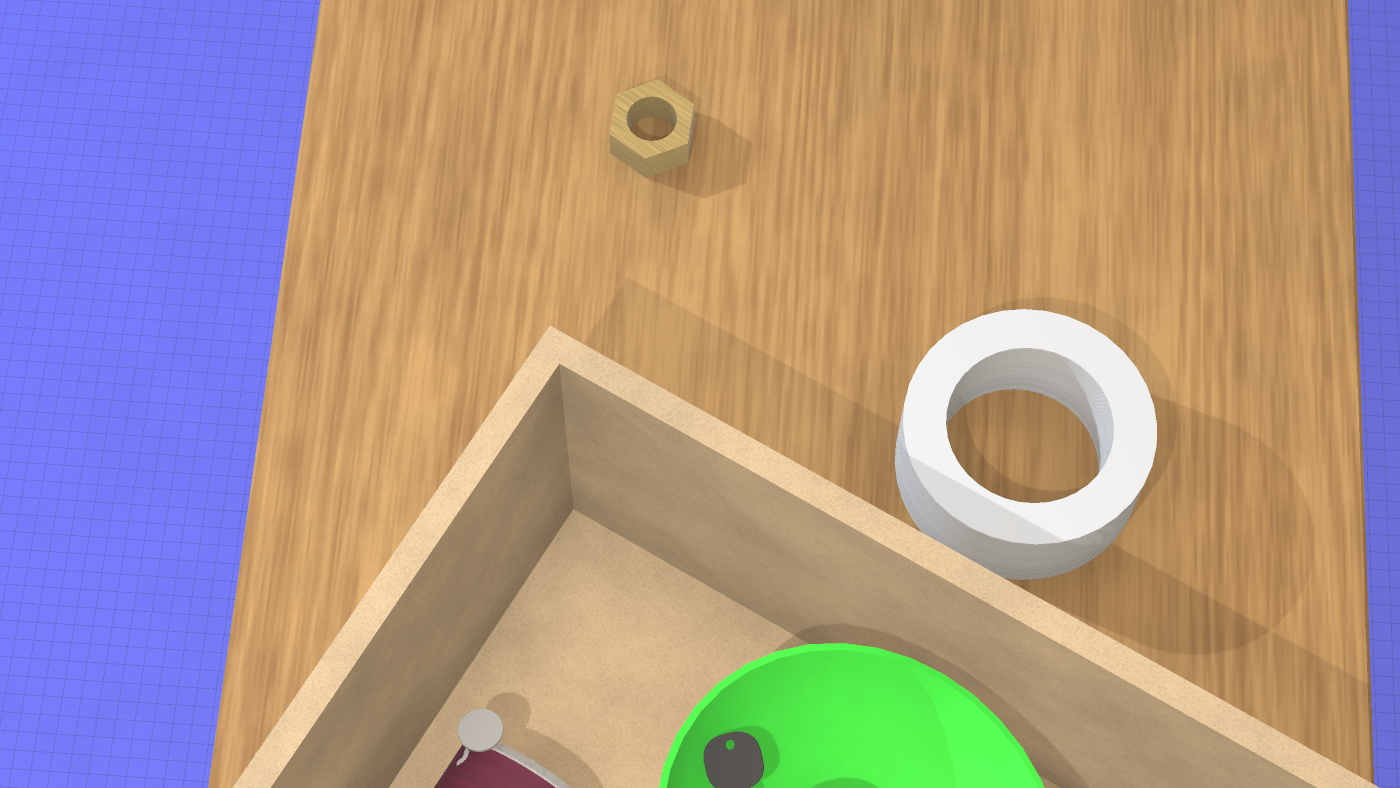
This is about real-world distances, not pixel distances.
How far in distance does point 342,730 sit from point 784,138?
40.7cm

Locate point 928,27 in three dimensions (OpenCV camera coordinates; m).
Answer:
(0.115, -0.184, 1.338)

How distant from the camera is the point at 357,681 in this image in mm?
1043

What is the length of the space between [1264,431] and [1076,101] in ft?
0.636

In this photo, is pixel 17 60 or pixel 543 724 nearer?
pixel 543 724

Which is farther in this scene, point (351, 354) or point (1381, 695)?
point (1381, 695)

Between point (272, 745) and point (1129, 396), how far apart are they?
1.404ft

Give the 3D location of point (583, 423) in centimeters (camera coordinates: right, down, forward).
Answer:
(-4.9, 1.2, 112.3)

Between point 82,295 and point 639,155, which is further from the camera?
point 82,295

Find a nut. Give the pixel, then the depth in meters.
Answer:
[651,106], 1.307 meters

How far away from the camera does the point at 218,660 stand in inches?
81.43

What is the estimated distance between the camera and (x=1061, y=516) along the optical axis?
1.184 m

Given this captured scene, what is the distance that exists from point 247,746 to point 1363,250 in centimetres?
130.7

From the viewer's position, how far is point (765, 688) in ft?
3.545

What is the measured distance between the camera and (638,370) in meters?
1.262

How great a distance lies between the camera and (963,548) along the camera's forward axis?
3.961 ft

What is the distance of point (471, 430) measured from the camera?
1.250 metres

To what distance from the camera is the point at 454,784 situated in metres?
1.121
